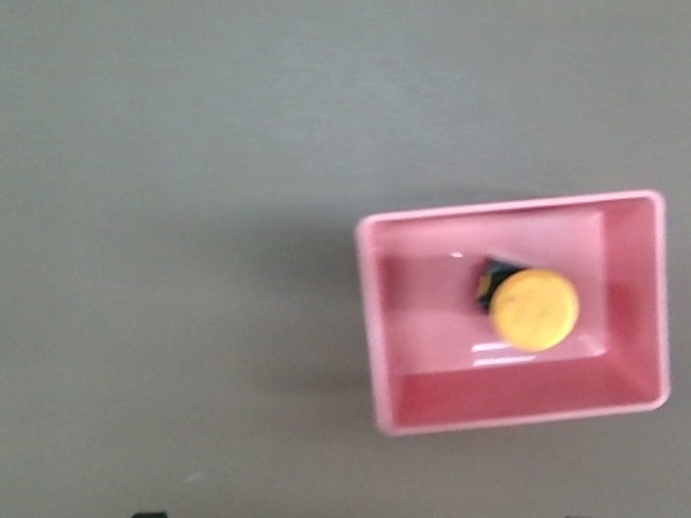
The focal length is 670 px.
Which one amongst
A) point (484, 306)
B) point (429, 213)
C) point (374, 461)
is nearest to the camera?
point (429, 213)

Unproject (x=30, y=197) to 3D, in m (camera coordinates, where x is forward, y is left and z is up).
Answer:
(0.399, 0.177, 0.034)

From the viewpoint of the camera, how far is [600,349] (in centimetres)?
38.2

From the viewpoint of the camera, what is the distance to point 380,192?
15.09 inches

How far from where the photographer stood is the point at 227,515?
414mm

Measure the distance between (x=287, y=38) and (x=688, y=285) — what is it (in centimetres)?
27.0

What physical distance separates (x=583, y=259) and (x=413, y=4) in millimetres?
172

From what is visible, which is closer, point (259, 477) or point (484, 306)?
point (484, 306)

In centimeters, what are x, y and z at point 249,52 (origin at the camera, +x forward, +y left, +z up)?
(38.0, 5.2, 11.3)

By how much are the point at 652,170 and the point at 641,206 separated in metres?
0.063

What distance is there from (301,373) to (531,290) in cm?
15.8

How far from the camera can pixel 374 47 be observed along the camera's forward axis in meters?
0.374

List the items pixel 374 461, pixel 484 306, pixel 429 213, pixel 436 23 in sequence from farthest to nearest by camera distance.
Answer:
pixel 374 461, pixel 436 23, pixel 484 306, pixel 429 213

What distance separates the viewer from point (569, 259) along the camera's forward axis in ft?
1.238

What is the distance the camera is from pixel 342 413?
0.401m

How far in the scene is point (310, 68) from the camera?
0.378 metres

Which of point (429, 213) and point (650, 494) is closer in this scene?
point (429, 213)

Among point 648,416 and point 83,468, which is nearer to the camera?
point 648,416

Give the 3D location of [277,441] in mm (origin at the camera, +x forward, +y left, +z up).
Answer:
(406, 41, -110)

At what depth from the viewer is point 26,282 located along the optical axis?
40.5 centimetres

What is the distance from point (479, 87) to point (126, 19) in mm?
196

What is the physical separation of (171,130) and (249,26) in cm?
7.2

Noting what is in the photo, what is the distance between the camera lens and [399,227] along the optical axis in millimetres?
383
